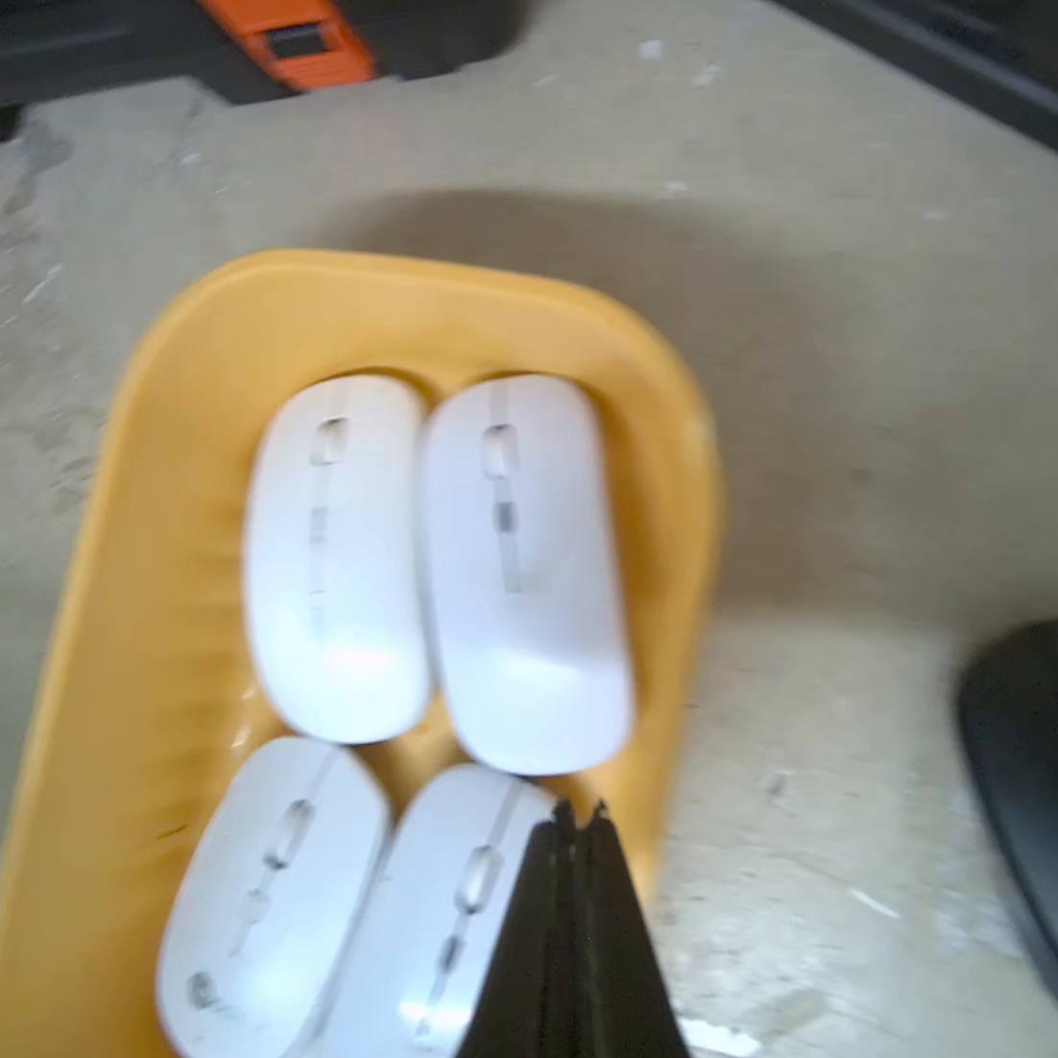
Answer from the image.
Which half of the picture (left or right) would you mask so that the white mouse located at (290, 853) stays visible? right
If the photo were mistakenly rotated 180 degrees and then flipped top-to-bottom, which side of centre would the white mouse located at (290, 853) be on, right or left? right
